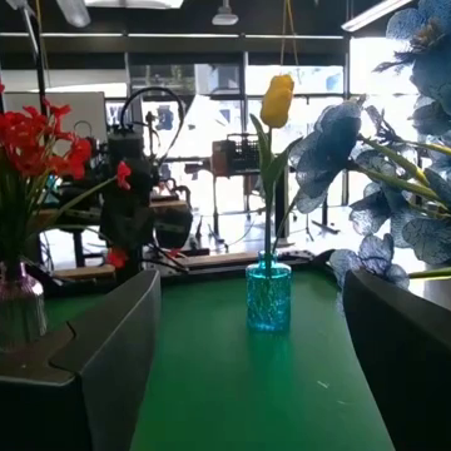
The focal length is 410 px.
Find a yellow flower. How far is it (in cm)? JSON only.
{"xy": [277, 100], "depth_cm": 44.7}
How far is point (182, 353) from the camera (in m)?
0.50
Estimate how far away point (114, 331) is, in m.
0.07
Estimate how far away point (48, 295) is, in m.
0.75
